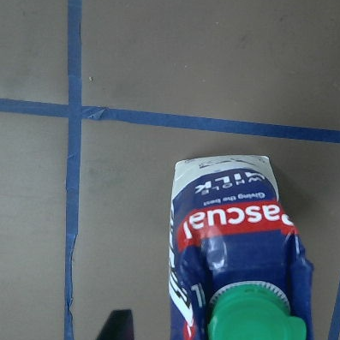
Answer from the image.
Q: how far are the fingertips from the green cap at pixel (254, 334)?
20 mm

